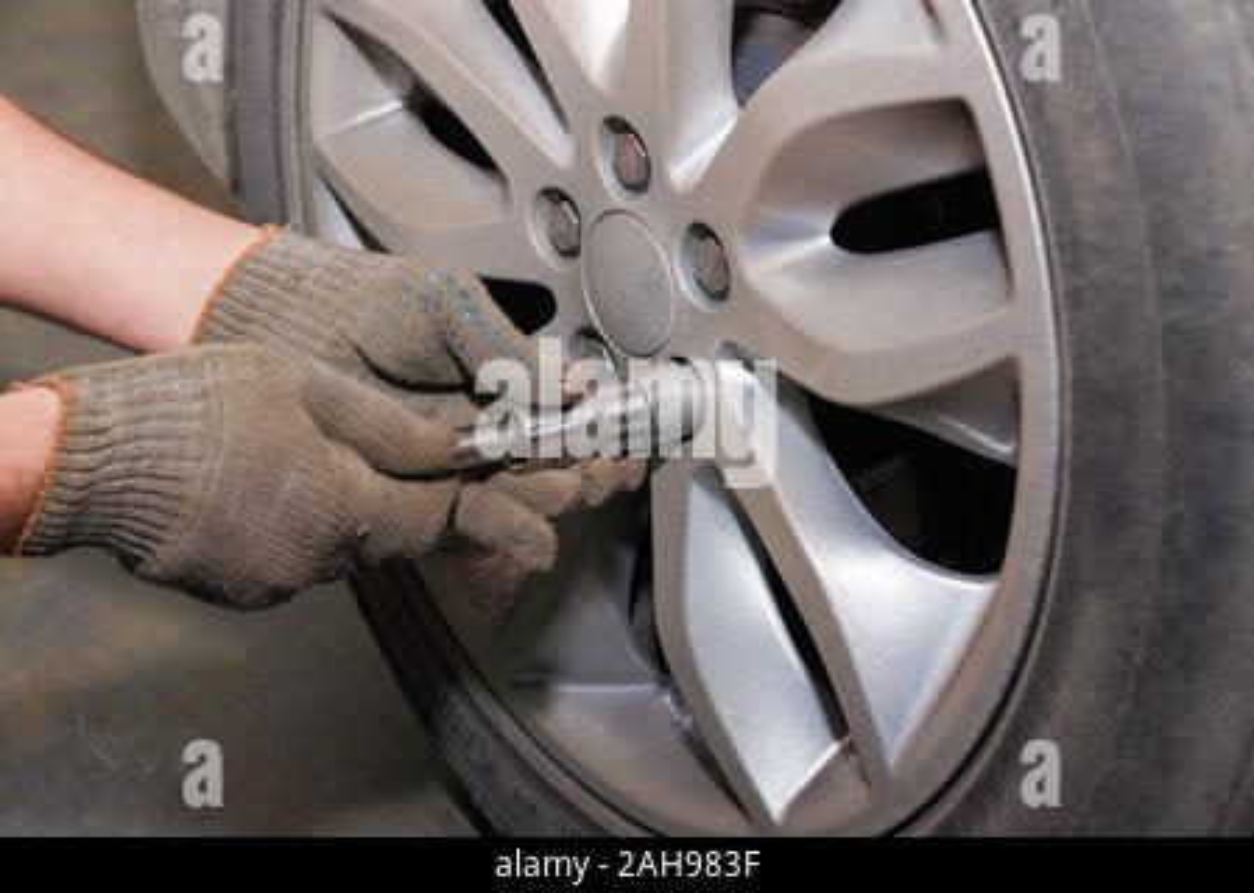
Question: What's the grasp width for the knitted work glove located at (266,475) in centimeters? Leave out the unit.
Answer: 10.4

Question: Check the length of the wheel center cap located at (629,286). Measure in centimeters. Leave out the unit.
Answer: 6.3

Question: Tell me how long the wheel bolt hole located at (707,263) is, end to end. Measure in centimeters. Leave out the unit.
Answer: 3.5

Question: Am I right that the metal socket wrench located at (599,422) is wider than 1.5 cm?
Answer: yes

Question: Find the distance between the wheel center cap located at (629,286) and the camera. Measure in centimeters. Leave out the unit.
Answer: 115.9

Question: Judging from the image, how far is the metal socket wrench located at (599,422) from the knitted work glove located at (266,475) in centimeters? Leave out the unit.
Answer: 14.8

